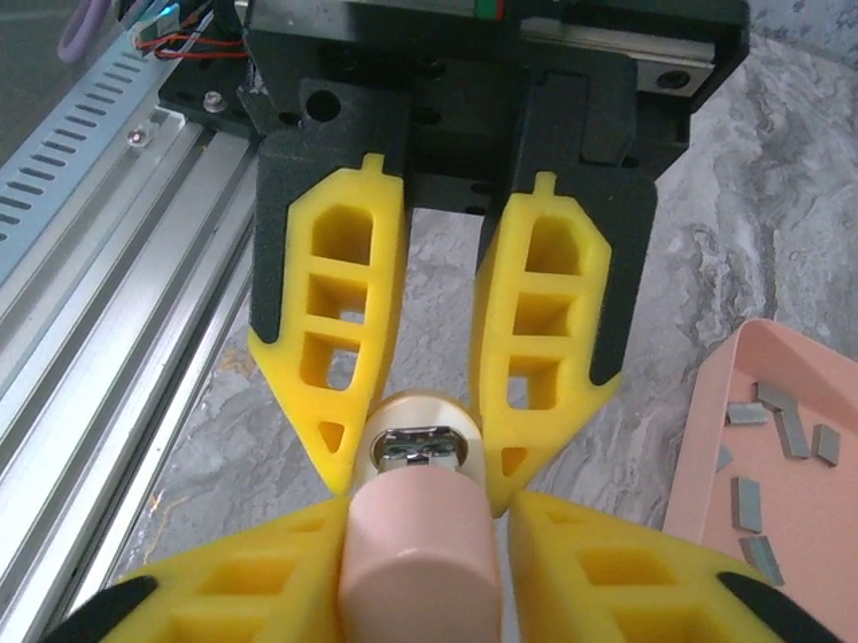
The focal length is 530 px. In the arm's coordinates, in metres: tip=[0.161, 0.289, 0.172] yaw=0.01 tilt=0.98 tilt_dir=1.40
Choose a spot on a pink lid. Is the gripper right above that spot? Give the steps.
Pink lid: at (418, 564)
Where the gripper would land: (436, 520)
Offset right in the picture: about -0.009 m
Offset up in the picture: about -0.010 m
Picture right, in the arm's axes = (cos(yaw), sin(yaw)) = (cos(0.01), sin(0.01)) = (1.000, 0.010)
Picture up, in the arm's axes = (-sin(yaw), cos(yaw)) = (-0.010, 1.000)
Move = offset right * picture right + offset up * picture up = -0.009 * (1.000, 0.010) + (-0.010) * (-0.010, 1.000) = (-0.009, -0.010) m
Target = tip + move = (0.161, 0.289) + (-0.009, -0.010) = (0.152, 0.279) m
Distance to move = sqrt((-0.009)^2 + (-0.010)^2) = 0.013 m
Lined up (within 0.02 m)? 0.013 < 0.02, so yes
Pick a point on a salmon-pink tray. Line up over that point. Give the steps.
Salmon-pink tray: at (697, 469)
Where the gripper would land: (436, 520)
Offset right in the picture: about 0.164 m
Offset up in the picture: about 0.045 m
Picture right, in the arm's axes = (cos(yaw), sin(yaw)) = (cos(0.01), sin(0.01)) = (1.000, 0.010)
Picture up, in the arm's axes = (-sin(yaw), cos(yaw)) = (-0.010, 1.000)
Move = offset right * picture right + offset up * picture up = 0.164 * (1.000, 0.010) + 0.045 * (-0.010, 1.000) = (0.164, 0.047) m
Target = tip + move = (0.161, 0.289) + (0.164, 0.047) = (0.325, 0.336) m
Distance to move = sqrt(0.164^2 + 0.047^2) = 0.171 m
Lined up to begin with (within 0.02 m)? 0.171 >= 0.02, so no
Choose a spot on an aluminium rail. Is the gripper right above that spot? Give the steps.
Aluminium rail: at (122, 256)
Where the gripper would land: (436, 520)
Offset right in the picture: about -0.127 m
Offset up in the picture: about 0.152 m
Picture right, in the arm's axes = (cos(yaw), sin(yaw)) = (cos(0.01), sin(0.01)) = (1.000, 0.010)
Picture up, in the arm's axes = (-sin(yaw), cos(yaw)) = (-0.010, 1.000)
Move = offset right * picture right + offset up * picture up = -0.127 * (1.000, 0.010) + 0.152 * (-0.010, 1.000) = (-0.129, 0.151) m
Target = tip + move = (0.161, 0.289) + (-0.129, 0.151) = (0.032, 0.440) m
Distance to move = sqrt((-0.129)^2 + 0.151^2) = 0.199 m
Lined up (within 0.02 m)? 0.199 >= 0.02, so no
